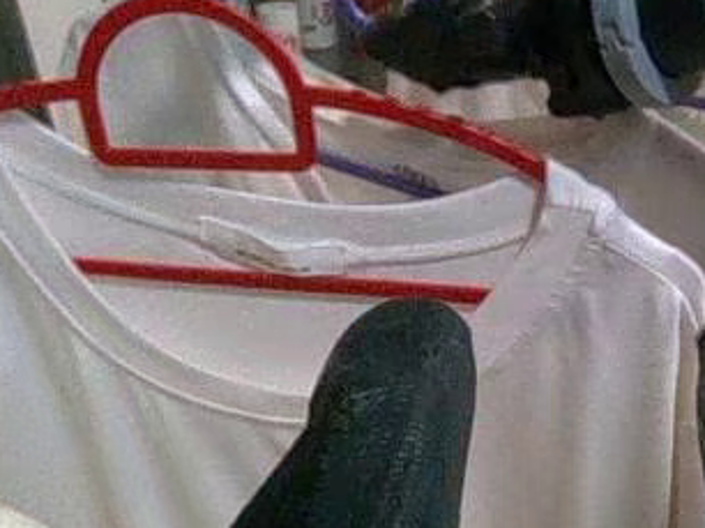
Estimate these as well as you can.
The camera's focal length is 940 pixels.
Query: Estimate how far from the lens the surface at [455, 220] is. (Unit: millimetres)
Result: 297
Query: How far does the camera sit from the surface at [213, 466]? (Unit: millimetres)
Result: 356
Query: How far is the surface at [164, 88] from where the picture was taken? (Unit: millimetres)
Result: 320
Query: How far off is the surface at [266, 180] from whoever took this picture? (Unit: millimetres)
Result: 320
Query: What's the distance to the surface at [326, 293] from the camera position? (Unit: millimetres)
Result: 321
